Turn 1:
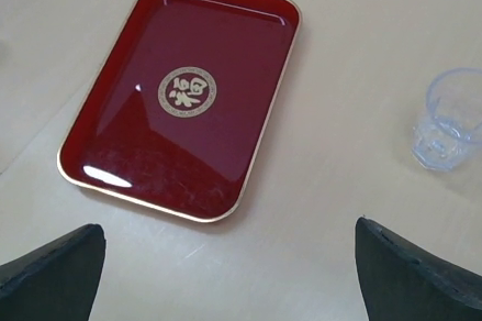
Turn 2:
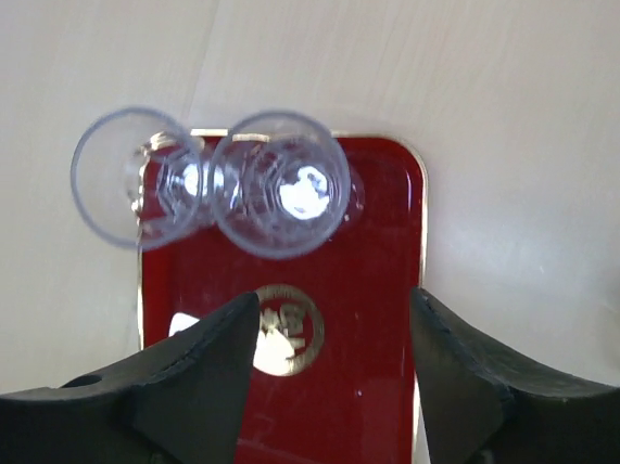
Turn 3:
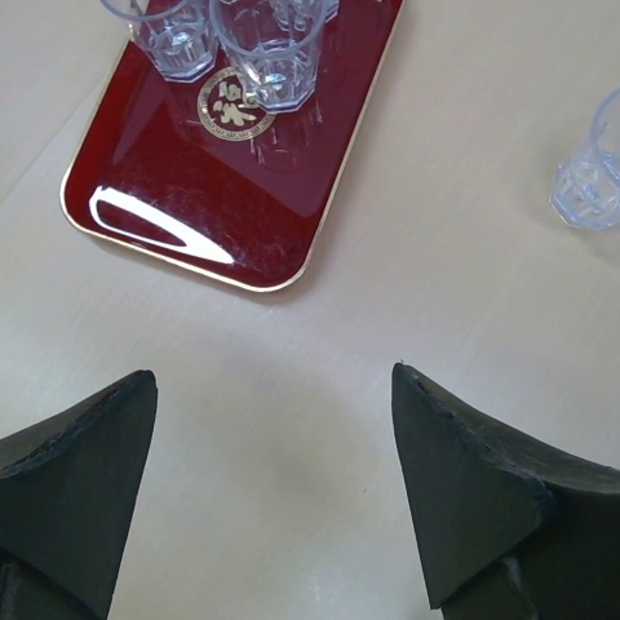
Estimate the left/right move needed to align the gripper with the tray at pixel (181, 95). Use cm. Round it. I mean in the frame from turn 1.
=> left 5 centimeters
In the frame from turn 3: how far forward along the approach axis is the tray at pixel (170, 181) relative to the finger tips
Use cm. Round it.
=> 20 centimeters
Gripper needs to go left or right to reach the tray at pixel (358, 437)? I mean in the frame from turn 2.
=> right
